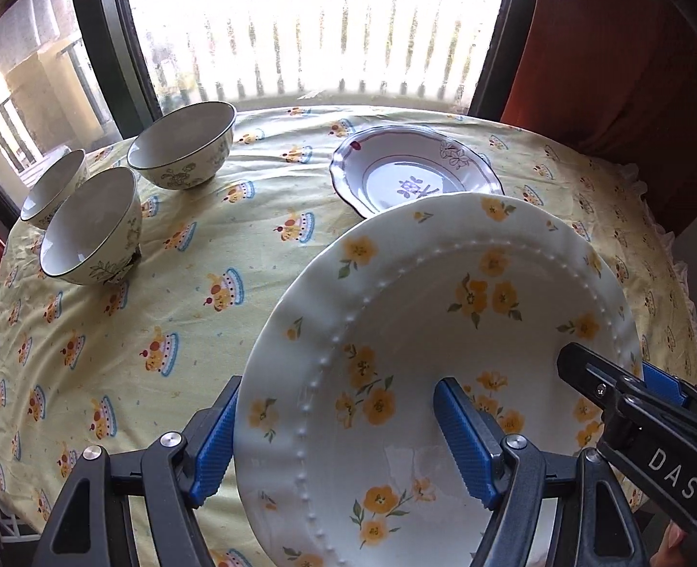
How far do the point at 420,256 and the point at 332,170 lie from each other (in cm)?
19.2

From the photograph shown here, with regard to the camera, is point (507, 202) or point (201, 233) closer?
point (507, 202)

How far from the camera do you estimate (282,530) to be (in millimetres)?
72

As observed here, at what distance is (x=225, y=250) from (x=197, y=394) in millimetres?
130

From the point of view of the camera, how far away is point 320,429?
0.092 meters

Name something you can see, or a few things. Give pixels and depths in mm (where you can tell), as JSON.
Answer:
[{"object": "yellow cake-print cloth", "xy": [169, 350], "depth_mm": 207}, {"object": "red curtain", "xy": [604, 60]}]

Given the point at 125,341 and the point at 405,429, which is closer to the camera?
the point at 405,429

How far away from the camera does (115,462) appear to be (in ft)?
0.182

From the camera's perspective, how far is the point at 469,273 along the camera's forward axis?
0.112 m

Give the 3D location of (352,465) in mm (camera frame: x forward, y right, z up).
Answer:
(98, 2, -69)

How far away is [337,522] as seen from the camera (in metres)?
0.083

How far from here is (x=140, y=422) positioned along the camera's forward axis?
0.573ft

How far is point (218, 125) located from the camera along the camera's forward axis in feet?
0.913

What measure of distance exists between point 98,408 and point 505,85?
80.2 centimetres

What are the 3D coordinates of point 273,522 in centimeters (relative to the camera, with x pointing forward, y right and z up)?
(7.3, -2.5, -7.9)

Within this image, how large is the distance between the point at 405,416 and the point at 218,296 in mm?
185

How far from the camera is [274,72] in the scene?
48.3 centimetres

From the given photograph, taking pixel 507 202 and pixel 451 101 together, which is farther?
pixel 451 101
